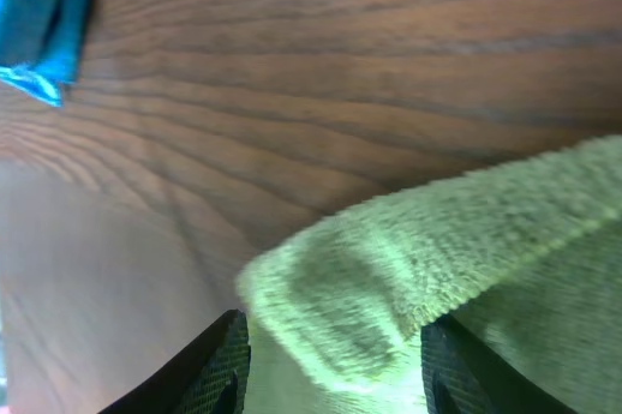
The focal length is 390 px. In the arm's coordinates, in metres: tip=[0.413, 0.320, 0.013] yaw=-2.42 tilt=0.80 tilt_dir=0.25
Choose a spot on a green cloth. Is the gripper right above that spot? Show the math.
Green cloth: pixel (562, 240)
Where the gripper would land: (341, 333)
Gap right in the picture: about 0.045 m
Gap up in the picture: about 0.028 m
Picture right, in the arm's axes = (cos(yaw), sin(yaw)) = (cos(-2.42), sin(-2.42)) = (-0.751, -0.661)
Picture up, in the arm's axes = (-sin(yaw), cos(yaw)) = (0.661, -0.751)
Move = gap right * picture right + gap up * picture up = 0.045 * (-0.751, -0.661) + 0.028 * (0.661, -0.751) = (-0.015, -0.051) m
New position = tip + move = (0.413, 0.320) + (-0.015, -0.051) = (0.398, 0.269) m
Length of the move = sqrt((-0.015)^2 + (-0.051)^2) = 0.053 m
Lined up (within 0.02 m)? 0.053 >= 0.02, so no
